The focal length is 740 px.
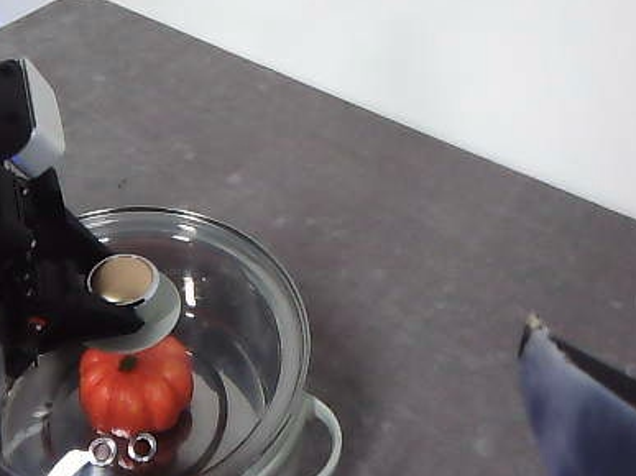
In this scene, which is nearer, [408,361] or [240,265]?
[240,265]

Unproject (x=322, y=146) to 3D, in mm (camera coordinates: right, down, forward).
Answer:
(6, -105, 846)

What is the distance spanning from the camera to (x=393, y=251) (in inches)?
29.27

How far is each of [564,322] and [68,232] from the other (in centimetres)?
46.5

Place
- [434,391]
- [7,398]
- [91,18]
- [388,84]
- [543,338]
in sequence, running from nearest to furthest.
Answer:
[543,338] → [7,398] → [434,391] → [388,84] → [91,18]

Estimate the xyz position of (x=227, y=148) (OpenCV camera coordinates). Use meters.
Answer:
(-0.102, -0.101, 0.827)

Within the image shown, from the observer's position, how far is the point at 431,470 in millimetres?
589

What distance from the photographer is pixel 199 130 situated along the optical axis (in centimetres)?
84.6

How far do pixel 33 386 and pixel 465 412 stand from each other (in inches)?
13.51

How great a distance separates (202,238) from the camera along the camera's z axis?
0.548 m

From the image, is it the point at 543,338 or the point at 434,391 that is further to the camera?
the point at 434,391

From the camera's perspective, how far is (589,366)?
116 millimetres

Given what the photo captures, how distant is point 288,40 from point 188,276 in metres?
0.455

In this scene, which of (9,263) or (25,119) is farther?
(9,263)

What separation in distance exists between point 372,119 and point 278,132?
11.8cm

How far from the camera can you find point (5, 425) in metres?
0.508

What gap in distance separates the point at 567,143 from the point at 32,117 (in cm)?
60.9

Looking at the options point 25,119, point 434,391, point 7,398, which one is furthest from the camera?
point 434,391

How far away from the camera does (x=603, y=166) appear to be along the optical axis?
79.7 centimetres

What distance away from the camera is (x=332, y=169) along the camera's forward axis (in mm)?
820

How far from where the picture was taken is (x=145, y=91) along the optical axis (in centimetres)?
88.8

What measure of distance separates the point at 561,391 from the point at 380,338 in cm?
55.4

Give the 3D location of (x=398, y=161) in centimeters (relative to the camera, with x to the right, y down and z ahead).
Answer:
(9.0, -8.6, 83.9)
